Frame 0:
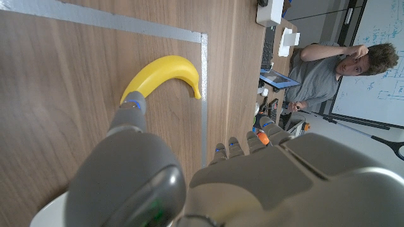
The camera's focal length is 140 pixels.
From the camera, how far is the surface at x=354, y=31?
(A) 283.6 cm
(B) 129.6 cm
B

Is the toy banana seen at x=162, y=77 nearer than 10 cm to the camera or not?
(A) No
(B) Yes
A

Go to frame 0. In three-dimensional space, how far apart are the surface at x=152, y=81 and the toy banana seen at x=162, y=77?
2.0 cm

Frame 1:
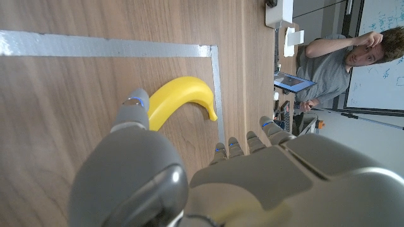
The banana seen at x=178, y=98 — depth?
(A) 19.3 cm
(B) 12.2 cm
A

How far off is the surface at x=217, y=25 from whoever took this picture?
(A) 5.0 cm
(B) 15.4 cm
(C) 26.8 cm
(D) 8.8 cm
C

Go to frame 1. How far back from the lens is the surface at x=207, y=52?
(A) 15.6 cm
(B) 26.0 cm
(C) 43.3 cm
B

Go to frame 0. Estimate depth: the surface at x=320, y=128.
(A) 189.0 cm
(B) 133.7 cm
A

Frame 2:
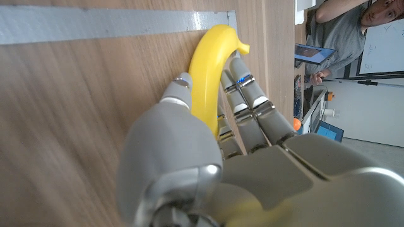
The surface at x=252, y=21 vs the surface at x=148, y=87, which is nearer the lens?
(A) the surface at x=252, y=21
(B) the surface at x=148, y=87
B

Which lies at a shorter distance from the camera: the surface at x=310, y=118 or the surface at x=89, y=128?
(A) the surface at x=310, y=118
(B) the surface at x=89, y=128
B

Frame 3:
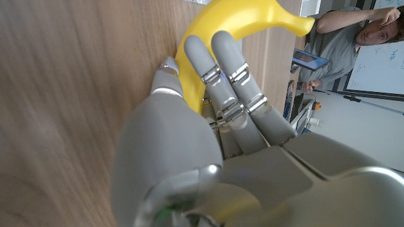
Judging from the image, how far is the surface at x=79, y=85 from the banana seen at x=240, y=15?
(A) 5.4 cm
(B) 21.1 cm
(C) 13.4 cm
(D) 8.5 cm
C

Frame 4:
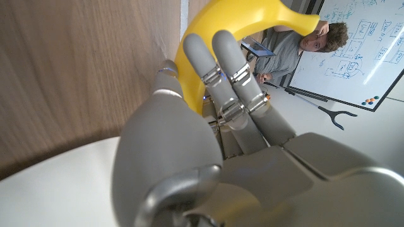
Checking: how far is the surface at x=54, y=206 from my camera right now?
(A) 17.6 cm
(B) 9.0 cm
A

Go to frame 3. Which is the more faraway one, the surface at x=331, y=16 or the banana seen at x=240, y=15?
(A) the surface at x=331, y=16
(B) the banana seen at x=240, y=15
A

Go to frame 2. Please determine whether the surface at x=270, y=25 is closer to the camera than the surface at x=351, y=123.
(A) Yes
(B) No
A

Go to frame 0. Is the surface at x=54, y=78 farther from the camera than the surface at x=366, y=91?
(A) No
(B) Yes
A

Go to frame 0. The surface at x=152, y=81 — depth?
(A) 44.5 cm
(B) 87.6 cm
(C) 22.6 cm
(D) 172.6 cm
C

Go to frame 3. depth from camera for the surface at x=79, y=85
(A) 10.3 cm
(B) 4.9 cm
A

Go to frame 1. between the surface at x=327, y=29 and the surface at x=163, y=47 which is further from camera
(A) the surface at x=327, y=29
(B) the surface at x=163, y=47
A

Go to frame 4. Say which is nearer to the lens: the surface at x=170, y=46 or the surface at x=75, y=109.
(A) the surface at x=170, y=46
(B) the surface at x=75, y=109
B

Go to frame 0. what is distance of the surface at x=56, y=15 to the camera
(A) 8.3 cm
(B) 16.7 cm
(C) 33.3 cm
B

